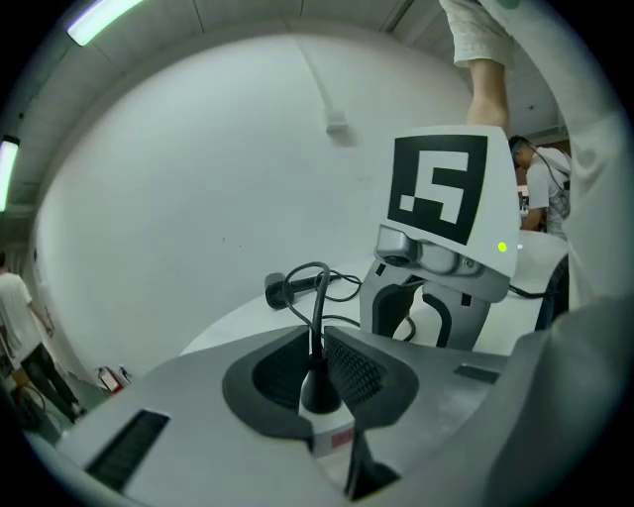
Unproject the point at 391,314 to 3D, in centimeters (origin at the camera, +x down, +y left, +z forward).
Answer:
(6.4, -7.7, 13.9)

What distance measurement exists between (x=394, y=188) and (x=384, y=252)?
1.68 inches

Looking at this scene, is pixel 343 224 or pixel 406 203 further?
pixel 343 224

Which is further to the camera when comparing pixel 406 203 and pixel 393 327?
pixel 393 327

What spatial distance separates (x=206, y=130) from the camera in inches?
16.26

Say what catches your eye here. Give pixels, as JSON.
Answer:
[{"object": "black plug", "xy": [319, 388]}]

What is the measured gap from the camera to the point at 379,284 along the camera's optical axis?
5.19 inches

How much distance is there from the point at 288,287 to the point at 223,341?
0.194 m

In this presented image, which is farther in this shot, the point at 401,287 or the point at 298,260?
the point at 298,260

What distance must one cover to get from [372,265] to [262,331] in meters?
0.275

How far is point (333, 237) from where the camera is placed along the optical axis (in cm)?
56.2

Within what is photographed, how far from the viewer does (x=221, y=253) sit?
491mm

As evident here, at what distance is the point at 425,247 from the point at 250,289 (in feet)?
1.845

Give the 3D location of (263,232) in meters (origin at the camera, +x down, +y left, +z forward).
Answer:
(-0.074, 0.192, 0.512)

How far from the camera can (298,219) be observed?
530mm

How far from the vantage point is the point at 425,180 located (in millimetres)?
67

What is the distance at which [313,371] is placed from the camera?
9.4 centimetres

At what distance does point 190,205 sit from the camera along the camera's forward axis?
1.467 feet
